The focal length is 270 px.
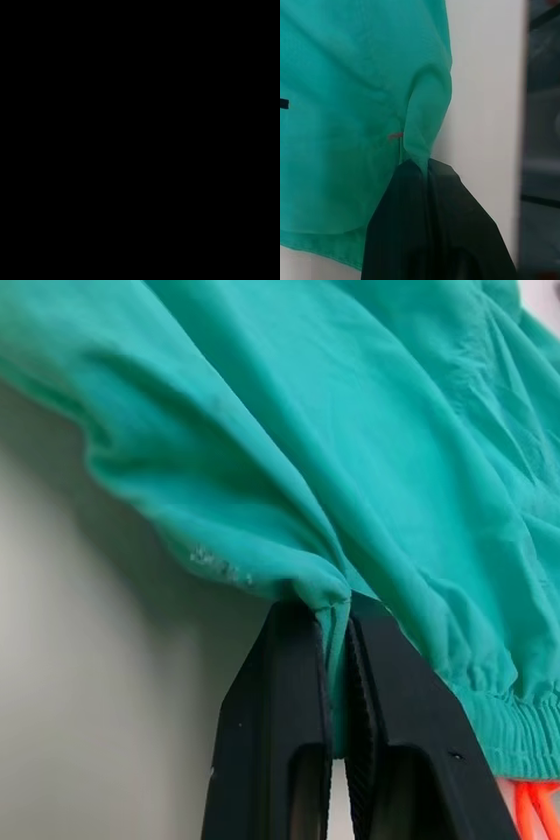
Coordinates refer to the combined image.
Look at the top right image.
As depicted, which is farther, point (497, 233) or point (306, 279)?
point (306, 279)

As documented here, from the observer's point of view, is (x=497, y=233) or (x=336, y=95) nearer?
(x=497, y=233)

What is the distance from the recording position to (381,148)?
0.351 ft

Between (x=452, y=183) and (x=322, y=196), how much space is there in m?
0.061

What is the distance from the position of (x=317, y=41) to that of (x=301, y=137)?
42mm

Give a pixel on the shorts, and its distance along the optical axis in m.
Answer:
(317, 81), 0.111 m

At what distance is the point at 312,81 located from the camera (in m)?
0.111

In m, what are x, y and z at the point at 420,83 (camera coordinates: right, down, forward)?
(0.000, -0.022, 0.104)

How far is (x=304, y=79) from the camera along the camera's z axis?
0.112m

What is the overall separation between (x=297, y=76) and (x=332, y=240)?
7.2 cm

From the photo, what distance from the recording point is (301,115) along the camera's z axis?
0.111 m

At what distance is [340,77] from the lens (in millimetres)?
111

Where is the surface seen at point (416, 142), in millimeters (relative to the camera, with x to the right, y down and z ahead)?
(-1, 1, 100)

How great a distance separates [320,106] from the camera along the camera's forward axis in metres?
0.110

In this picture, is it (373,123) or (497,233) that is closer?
(497,233)

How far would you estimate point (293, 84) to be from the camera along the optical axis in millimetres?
112

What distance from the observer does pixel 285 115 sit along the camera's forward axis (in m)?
0.112
